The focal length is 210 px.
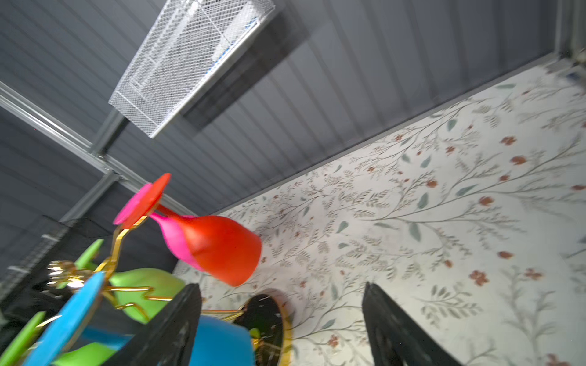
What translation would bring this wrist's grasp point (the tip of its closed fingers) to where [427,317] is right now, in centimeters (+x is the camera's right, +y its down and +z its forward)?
(18.5, 11.4, 16.4)

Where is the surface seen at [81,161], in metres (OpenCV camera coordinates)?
(-0.732, -0.059, 0.749)

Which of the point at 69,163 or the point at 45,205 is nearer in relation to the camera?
the point at 45,205

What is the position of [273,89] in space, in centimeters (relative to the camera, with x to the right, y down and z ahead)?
(-2.0, -20.6, 50.8)

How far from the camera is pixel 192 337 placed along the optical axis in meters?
0.081

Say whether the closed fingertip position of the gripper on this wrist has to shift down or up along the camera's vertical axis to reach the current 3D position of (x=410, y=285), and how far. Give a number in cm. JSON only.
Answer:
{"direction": "down", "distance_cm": 9.1}

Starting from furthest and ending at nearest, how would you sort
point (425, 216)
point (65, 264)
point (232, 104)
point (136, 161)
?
1. point (136, 161)
2. point (232, 104)
3. point (425, 216)
4. point (65, 264)

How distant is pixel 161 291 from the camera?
362 millimetres

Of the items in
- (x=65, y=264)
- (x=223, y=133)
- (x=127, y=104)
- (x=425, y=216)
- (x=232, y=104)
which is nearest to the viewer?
(x=65, y=264)

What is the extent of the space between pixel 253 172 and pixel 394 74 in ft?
1.590

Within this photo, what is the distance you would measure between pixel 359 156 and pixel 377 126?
0.094 meters

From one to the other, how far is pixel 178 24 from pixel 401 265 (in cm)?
51.1

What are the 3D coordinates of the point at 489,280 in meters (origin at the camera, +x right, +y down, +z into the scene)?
(0.246, 0.113, 0.242)

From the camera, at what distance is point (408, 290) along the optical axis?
28.7cm

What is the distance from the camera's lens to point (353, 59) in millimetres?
438

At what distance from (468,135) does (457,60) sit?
0.157 m

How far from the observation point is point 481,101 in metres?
0.386

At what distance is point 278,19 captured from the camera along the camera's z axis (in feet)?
1.339

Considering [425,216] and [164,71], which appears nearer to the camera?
[425,216]

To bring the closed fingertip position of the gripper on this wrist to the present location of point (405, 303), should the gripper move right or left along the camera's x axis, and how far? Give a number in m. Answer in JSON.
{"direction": "right", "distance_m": 0.171}

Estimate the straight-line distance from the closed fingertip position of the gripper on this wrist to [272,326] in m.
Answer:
0.341

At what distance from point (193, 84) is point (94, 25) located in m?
0.298

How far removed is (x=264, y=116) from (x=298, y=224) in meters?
0.286

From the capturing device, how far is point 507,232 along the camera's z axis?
0.844ft

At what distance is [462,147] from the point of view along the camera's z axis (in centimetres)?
35.8

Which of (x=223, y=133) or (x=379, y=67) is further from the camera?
(x=223, y=133)

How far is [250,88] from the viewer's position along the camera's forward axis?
516 millimetres
